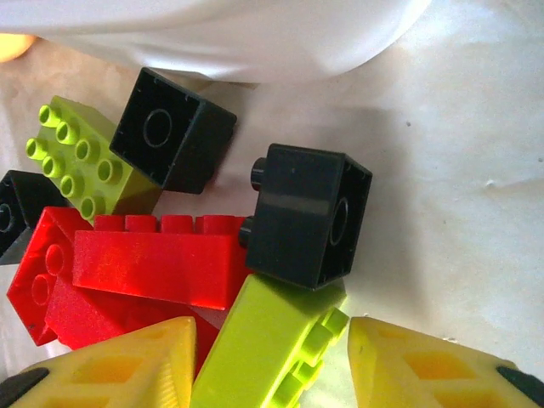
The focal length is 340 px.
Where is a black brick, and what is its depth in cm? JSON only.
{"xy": [306, 212], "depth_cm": 7.5}
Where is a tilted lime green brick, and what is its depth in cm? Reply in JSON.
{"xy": [263, 357], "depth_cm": 7.7}
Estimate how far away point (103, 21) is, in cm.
6.1
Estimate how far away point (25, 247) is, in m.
0.151
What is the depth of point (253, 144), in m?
0.119
